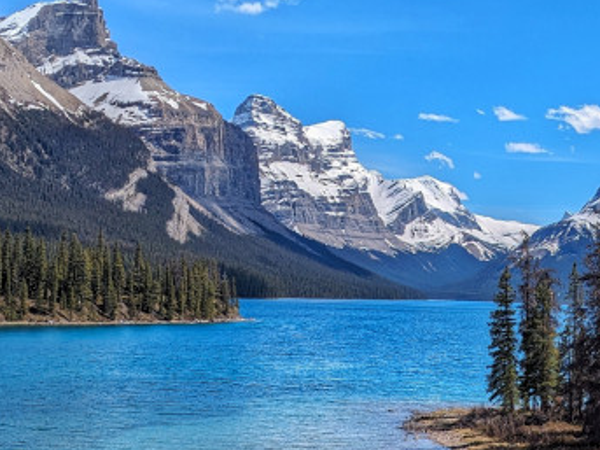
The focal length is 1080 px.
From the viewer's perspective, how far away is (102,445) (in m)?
65.8

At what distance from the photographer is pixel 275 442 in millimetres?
68513

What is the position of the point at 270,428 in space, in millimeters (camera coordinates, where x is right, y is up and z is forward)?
(-1902, -14023, 75419)

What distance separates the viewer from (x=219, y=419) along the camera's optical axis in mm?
80180

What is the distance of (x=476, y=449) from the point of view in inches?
2628

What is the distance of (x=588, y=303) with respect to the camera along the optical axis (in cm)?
6497

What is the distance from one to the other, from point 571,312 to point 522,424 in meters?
8.46

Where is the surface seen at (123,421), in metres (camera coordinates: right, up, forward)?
(-12.04, -13.70, 77.83)

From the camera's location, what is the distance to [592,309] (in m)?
65.7

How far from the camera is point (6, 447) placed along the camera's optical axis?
6406cm

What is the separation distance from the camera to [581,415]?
7102 centimetres

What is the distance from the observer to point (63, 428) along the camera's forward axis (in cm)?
7292

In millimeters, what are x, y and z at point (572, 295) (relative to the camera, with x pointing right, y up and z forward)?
(17108, -4427, 66102)
